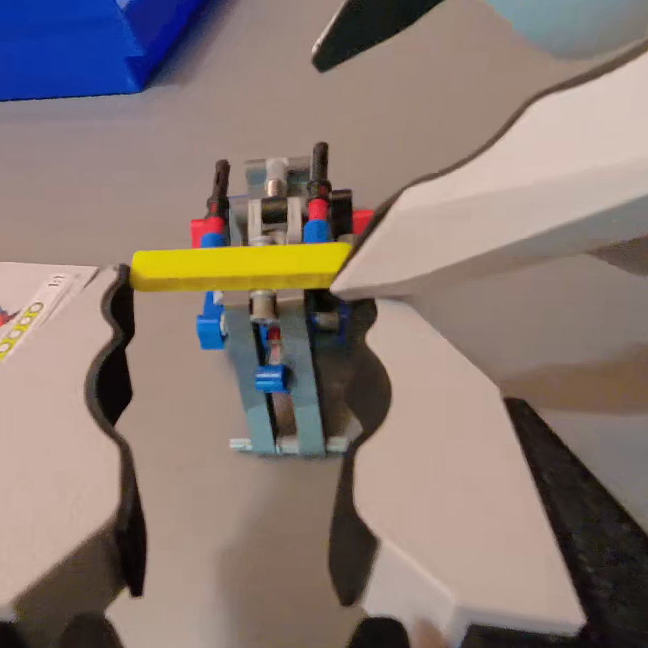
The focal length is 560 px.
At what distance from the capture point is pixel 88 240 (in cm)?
26.2

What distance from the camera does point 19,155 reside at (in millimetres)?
318

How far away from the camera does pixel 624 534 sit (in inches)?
3.05

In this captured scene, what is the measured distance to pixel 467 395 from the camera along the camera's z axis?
9.8cm

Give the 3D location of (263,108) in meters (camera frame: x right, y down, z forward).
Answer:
(-0.037, -0.116, 0.301)

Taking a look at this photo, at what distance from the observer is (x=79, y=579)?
6.2 cm

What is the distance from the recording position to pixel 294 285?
134 mm

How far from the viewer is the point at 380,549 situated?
0.231ft

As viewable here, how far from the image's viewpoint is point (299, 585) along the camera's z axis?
0.521 ft

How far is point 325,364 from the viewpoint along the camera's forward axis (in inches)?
7.70
